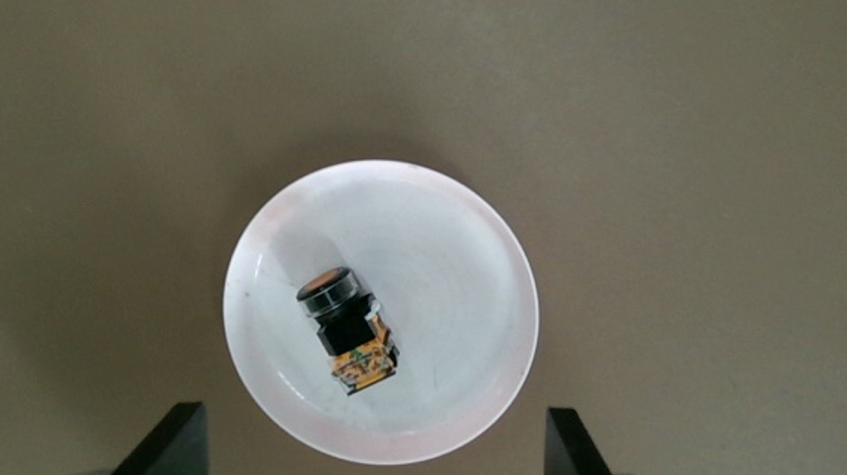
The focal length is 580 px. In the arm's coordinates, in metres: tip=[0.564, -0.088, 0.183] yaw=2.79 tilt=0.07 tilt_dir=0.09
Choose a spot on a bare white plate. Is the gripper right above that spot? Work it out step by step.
Bare white plate: at (443, 267)
Spot straight below the gripper: (416, 267)
Error right in the image ≈ 0.016 m
Error up in the image ≈ 0.000 m
Image right, in the arm's axes = (cos(yaw), sin(yaw)) = (cos(2.79), sin(2.79)) = (-0.939, 0.344)
Image up, in the arm's axes = (-sin(yaw), cos(yaw)) = (-0.344, -0.939)
Move = error right * image right + error up * image up = 0.016 * (-0.939, 0.344) + 0.000 * (-0.344, -0.939) = (-0.015, 0.006) m
Goal = tip + move = (0.564, -0.088) + (-0.015, 0.006) = (0.549, -0.082) m
Length of the move = sqrt((-0.015)^2 + 0.006^2) = 0.016 m
Lined up (within 0.02 m)? 0.016 < 0.02, so yes
